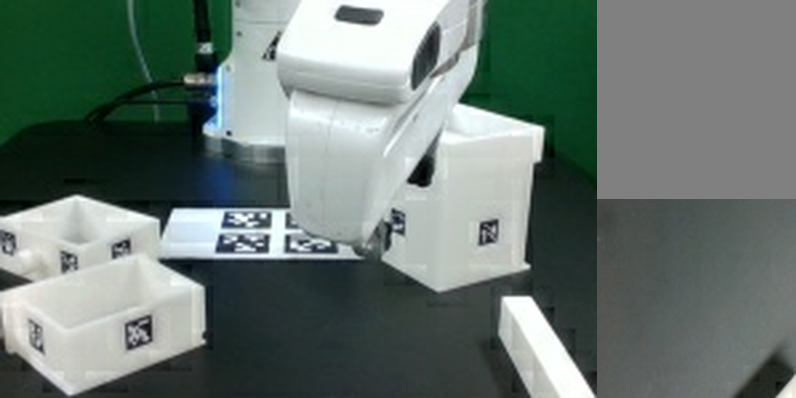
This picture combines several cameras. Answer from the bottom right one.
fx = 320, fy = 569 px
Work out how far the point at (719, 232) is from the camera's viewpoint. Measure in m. 0.190 metres.
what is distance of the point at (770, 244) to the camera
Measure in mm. 200 millimetres.
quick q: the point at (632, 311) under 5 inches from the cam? No.
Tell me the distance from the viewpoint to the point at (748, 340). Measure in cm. 20.7 centimetres.
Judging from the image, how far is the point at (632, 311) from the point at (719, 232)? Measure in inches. 2.2 inches.
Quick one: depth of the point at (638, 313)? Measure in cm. 18.7 centimetres.
